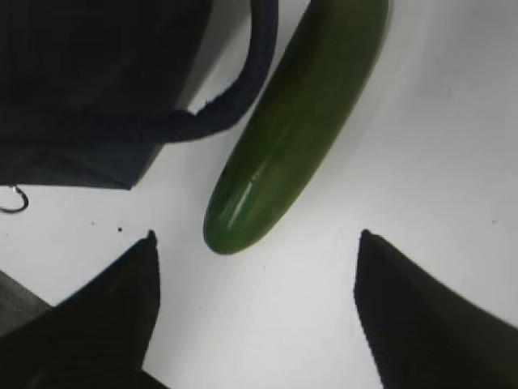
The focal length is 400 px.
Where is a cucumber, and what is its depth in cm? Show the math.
Position in the image: (319, 80)
Edges: (259, 104), (332, 142)
Span in the image = sqrt((332 - 259)**2 + (142 - 104)**2) = 82 px
Physical span ~ 4.5 cm
Distance = focal length * physical span / span in the image = 400 * 4.5 / 82 = 22.0 cm
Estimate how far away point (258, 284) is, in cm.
26.2
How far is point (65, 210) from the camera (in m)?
0.304
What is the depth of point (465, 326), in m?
0.073
